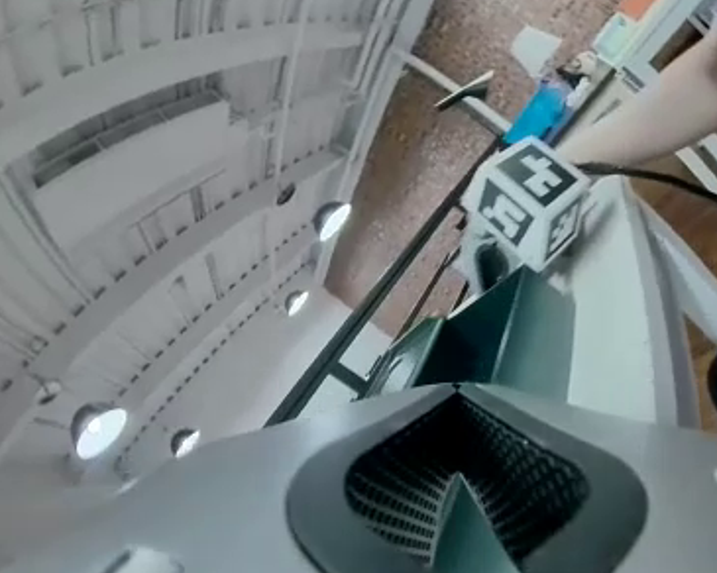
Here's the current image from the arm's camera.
> Is point (x=366, y=79) less than 2 metres out from the lens? Answer yes or no.
No
> Tell me the distance from the viewpoint to point (x=372, y=140).
Approx. 4.15 metres
> Please determine how far apart point (x=391, y=26) and point (x=372, y=140) are.
Approx. 1.64 metres
> What is the depth value of point (x=244, y=122)?
Approx. 2.38 metres
